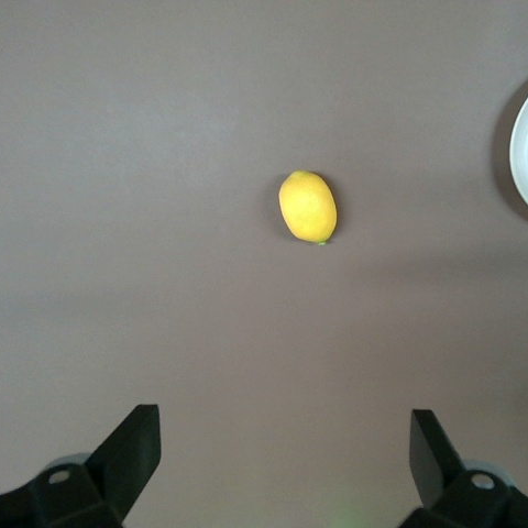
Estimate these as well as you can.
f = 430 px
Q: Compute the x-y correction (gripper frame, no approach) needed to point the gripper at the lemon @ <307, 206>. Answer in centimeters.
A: right: 0.4 centimetres / up: 10.4 centimetres
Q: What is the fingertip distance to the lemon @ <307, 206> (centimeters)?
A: 34.3 centimetres
